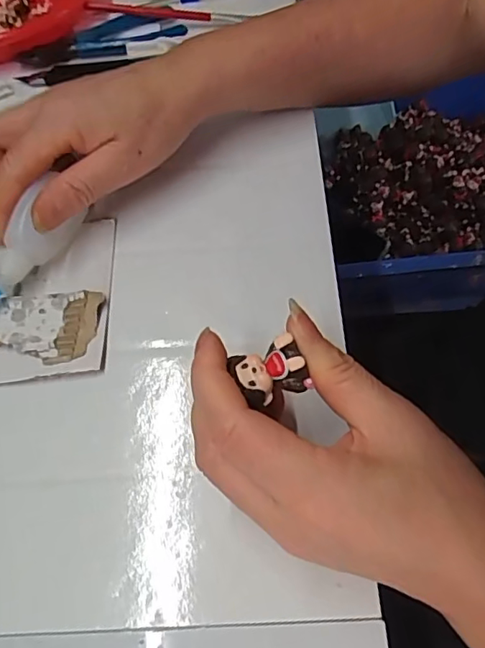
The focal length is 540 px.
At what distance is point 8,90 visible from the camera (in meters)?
0.39

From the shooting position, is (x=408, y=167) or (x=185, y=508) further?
(x=408, y=167)

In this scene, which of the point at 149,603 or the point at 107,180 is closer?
the point at 149,603

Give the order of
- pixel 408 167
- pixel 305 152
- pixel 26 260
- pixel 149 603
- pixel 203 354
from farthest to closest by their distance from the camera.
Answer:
pixel 408 167 → pixel 305 152 → pixel 26 260 → pixel 149 603 → pixel 203 354

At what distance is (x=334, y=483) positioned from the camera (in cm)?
18.5

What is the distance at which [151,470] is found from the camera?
0.26 meters

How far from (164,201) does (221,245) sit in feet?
0.17

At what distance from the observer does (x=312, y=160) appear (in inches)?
13.65

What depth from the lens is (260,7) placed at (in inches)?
18.00

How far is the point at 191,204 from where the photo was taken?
34.2 cm

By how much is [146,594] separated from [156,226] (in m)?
0.20

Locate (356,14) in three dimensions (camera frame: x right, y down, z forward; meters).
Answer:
(0.069, -0.186, 0.320)

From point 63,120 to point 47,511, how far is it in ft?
0.65

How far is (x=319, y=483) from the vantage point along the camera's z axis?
18.4cm

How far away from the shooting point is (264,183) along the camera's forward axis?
1.129 feet

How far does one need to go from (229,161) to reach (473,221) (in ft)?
1.66

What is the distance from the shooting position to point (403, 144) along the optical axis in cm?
78.3

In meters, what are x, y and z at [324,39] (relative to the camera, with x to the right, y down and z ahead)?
(0.050, -0.171, 0.321)

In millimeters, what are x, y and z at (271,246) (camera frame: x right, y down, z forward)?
(18, -47, 322)

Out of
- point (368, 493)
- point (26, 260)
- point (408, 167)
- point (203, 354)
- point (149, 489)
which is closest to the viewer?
point (368, 493)

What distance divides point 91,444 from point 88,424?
1.0cm

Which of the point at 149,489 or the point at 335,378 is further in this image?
the point at 149,489

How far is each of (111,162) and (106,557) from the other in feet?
0.66
